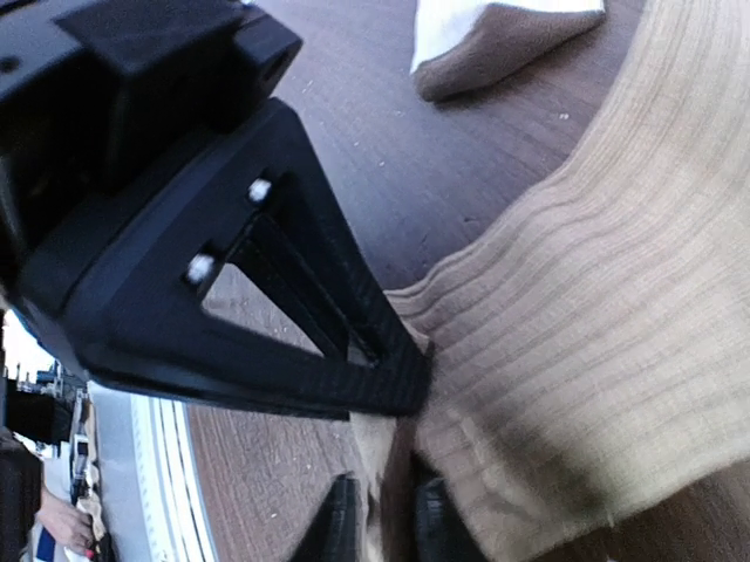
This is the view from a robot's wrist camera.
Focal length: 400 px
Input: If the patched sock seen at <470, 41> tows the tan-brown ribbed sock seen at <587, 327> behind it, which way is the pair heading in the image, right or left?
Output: left
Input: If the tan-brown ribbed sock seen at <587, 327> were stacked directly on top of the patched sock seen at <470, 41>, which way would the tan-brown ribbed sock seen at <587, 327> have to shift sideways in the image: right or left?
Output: left
